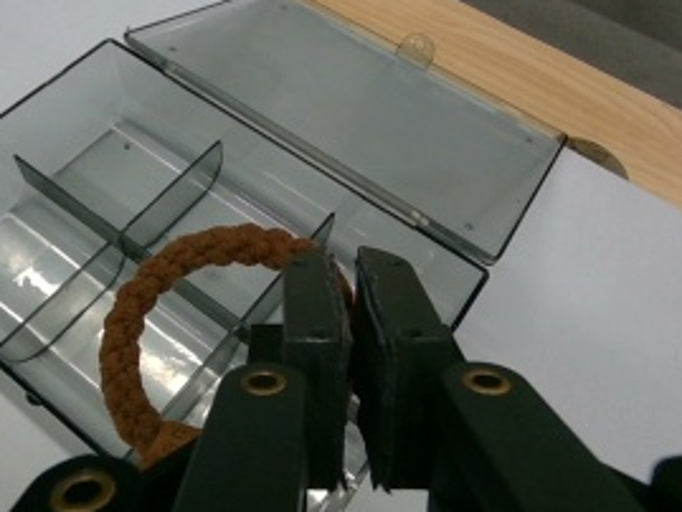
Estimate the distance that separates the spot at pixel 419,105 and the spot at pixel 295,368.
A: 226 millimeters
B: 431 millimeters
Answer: A
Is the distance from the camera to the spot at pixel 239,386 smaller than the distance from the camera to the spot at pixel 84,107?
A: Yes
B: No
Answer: A
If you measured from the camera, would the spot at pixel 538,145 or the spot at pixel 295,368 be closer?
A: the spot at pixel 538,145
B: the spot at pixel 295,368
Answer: B
